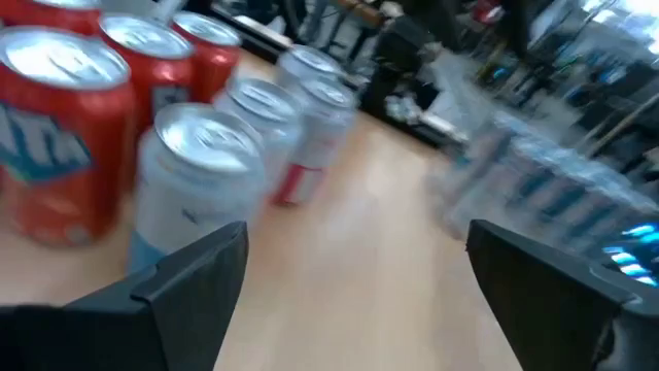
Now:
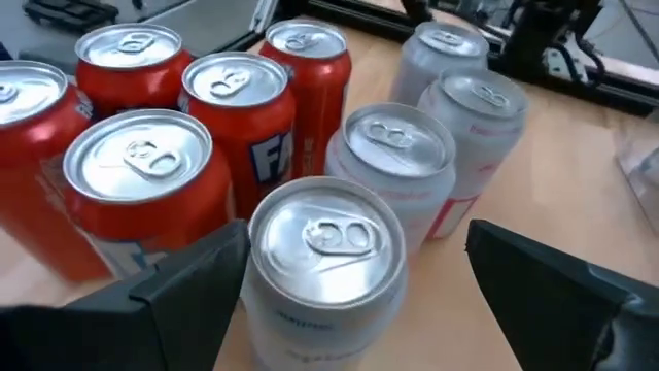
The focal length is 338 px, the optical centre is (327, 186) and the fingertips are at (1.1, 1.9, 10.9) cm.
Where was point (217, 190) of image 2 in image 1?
[123, 108]
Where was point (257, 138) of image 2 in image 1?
[158, 83]
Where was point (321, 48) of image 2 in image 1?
[218, 38]
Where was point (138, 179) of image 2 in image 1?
[61, 74]
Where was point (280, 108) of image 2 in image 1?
[180, 67]
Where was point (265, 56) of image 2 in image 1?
[171, 29]
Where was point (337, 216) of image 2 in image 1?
[220, 124]
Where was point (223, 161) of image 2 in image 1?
[131, 91]
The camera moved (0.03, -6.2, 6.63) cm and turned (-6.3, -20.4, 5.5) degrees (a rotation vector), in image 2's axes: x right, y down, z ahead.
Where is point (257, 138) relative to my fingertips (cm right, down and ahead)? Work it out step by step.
In image 1: (158, 83)
Lens distortion: small
With the camera's turn undone = (158, 83) rotated by (6.3, 20.4, -5.5) degrees = (277, 64)
Shift in y = 64 - 138 = -74 px
Pixels from centre = 64 - 186 = -122 px
Depth = (focal length · move down - pixels from centre · move ahead) / shift = (338 · (-6.2) - (-122) · 6.63) / (-74) = (-2095.6 - (-808.86)) / (-74) = -1286.74 / (-74) = 17.4 cm
Right of the camera = (x - centre x) · depth / focal length = (257 - 327) · 17.4 / 338 = -3.6 cm
Down from the camera = (y - centre y) · depth / focal length = (138 - 186) · 17.4 / 338 = -2.5 cm
From the fingertips = (right, down, depth) - fingertips = (-3.6, -2.5, 17.4) - (1.1, 1.9, 10.9) = (-4.7, -4.4, 6.5) cm
If I closed now, would that point be between the fingertips? no
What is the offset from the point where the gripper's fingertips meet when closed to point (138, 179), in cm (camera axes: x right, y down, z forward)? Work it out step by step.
In image 1: (61, 74)
Lens distortion: small
With the camera's turn undone = (61, 74) rotated by (6.3, 20.4, -5.5) degrees = (204, 73)
Shift in y = 73 - 179 = -106 px
Pixels from centre = 73 - 186 = -113 px
Depth = (focal length · move down - pixels from centre · move ahead) / shift = (338 · (-6.2) - (-113) · 6.63) / (-106) = (-2095.6 - (-749.19)) / (-106) = -1346.41 / (-106) = 12.7 cm
Right of the camera = (x - centre x) · depth / focal length = (138 - 327) · 12.7 / 338 = -7.1 cm
Down from the camera = (y - centre y) · depth / focal length = (179 - 186) · 12.7 / 338 = -0.3 cm
From the fingertips = (right, down, depth) - fingertips = (-7.1, -0.3, 12.7) - (1.1, 1.9, 10.9) = (-8.2, -2.2, 1.8) cm
If I closed now, would that point be between the fingertips? no
